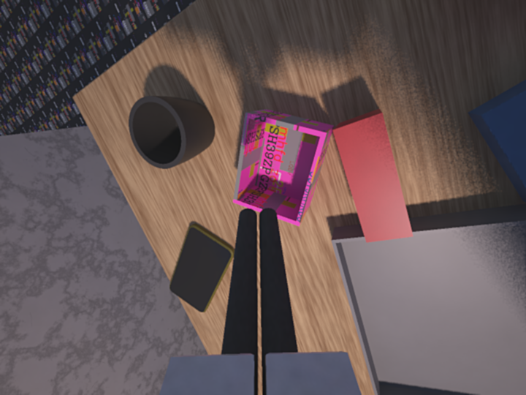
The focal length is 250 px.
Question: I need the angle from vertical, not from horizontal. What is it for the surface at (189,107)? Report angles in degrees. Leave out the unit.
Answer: 5

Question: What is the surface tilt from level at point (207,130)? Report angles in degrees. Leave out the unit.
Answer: 82

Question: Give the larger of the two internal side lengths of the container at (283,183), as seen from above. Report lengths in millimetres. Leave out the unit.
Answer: 75

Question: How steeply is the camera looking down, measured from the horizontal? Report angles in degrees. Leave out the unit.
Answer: 59

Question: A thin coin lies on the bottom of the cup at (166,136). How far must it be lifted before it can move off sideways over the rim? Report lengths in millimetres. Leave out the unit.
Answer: 54

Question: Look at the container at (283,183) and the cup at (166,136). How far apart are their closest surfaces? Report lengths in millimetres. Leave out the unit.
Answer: 47

